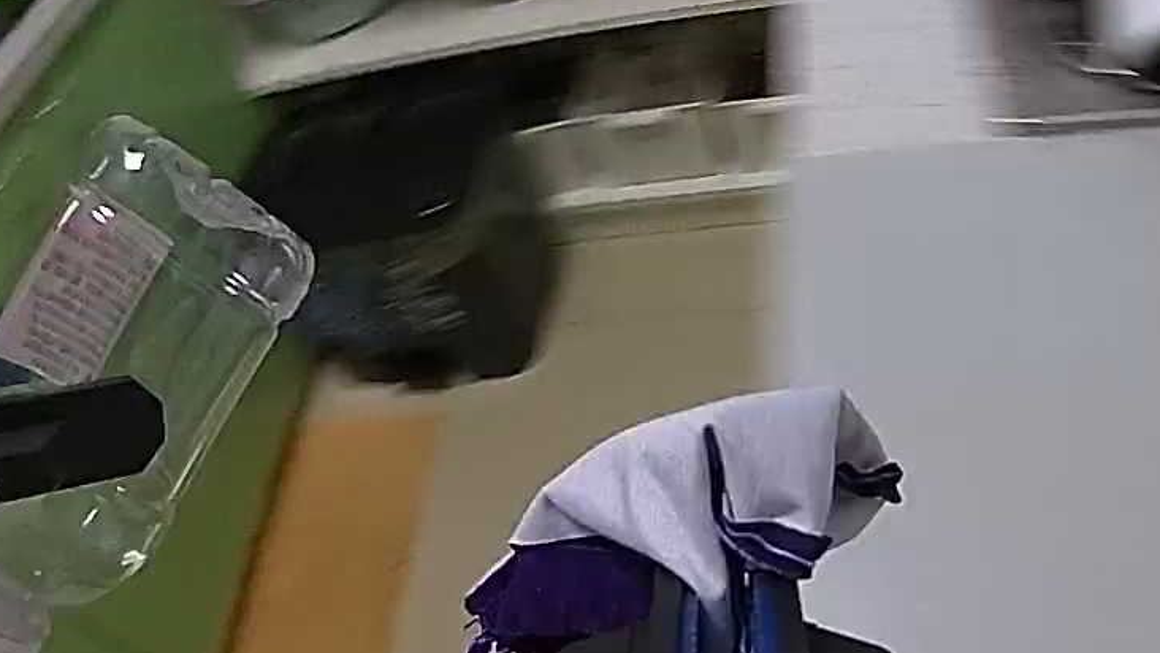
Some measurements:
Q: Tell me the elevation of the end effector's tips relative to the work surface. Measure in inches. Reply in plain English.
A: The tips are 6 inches up.
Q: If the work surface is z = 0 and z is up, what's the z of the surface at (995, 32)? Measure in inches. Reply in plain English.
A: It's 0 inches up.
